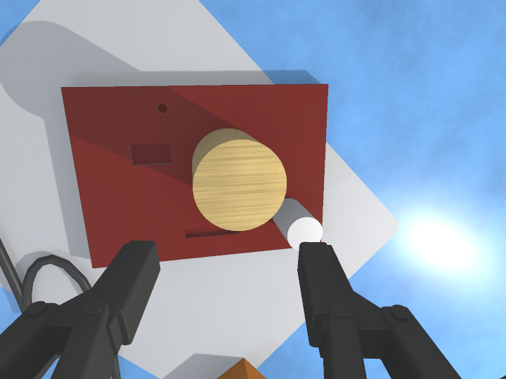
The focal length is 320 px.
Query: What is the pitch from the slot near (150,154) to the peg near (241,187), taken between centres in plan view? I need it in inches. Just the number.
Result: 2.0
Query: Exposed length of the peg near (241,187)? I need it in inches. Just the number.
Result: 2.4
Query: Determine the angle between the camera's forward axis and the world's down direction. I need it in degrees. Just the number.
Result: 19
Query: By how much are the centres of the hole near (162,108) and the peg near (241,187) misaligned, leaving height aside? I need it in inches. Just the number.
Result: 2.2
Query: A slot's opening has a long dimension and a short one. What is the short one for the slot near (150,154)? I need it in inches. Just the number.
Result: 0.5
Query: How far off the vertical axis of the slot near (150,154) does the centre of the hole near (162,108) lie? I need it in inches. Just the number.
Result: 1.2
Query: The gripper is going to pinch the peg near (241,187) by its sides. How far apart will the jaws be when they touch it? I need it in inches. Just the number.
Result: 1.9
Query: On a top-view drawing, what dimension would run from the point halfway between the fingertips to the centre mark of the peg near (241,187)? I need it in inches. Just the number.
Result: 0.7
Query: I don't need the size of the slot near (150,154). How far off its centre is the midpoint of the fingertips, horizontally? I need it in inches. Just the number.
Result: 1.7
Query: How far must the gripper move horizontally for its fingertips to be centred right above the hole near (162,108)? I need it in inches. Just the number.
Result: 2.2
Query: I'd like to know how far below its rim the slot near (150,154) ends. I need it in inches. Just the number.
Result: 0.2
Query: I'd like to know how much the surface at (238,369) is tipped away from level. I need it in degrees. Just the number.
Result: 90
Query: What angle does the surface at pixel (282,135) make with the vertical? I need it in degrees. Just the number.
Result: 90
